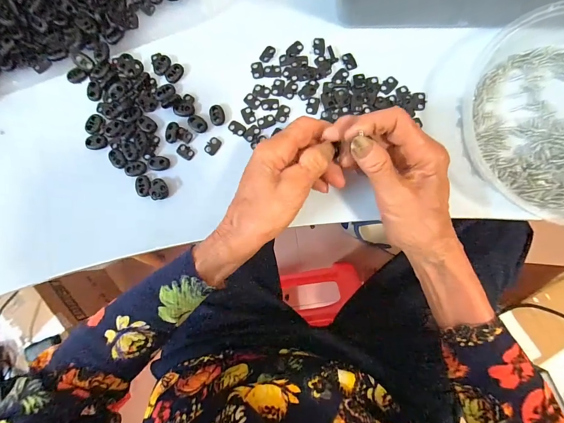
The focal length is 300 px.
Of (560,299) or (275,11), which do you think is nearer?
(275,11)

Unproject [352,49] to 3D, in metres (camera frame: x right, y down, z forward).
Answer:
(0.073, -0.169, 0.308)

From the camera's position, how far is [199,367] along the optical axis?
370mm

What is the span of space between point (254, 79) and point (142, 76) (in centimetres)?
11.9

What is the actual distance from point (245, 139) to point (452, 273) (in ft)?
0.742

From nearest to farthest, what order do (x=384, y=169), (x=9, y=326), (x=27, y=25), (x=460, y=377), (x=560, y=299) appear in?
(x=384, y=169) → (x=460, y=377) → (x=27, y=25) → (x=560, y=299) → (x=9, y=326)

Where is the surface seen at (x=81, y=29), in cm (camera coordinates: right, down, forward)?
(-20.9, -18.9, 30.9)

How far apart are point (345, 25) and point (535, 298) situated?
1.773 feet

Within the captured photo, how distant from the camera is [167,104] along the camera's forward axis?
31.2cm

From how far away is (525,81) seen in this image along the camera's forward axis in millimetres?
285

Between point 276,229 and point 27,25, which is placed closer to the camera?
point 276,229

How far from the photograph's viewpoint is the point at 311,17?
1.026ft

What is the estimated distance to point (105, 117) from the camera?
0.314 metres

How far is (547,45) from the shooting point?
0.282 meters

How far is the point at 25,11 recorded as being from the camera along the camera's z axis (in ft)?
0.985

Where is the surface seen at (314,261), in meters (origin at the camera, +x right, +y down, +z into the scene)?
(0.108, 0.164, 0.984)

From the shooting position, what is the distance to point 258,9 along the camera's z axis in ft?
1.054

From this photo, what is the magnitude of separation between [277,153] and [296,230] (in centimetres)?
77.3

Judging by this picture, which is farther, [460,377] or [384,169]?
[460,377]

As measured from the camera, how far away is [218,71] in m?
0.316

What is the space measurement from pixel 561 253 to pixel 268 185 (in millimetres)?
2251

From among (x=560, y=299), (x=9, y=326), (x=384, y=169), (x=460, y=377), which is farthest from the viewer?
(x=9, y=326)

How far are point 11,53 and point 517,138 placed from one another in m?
0.515
